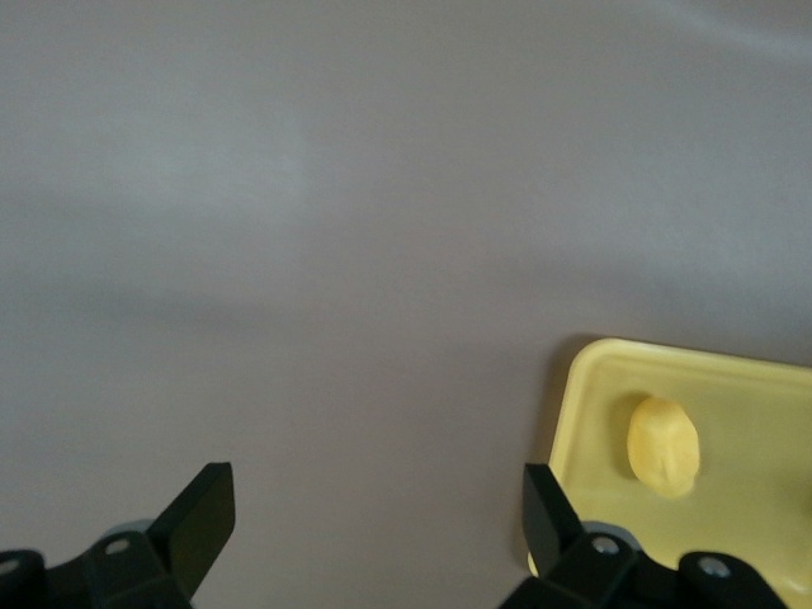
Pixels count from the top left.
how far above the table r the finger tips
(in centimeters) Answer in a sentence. To bring its tips level with the table, the hand must descend 30.9 cm.
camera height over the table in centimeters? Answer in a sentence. The lens's height over the table is 45.9 cm.
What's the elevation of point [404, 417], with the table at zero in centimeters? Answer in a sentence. Point [404, 417] is 0.0 cm above the table.
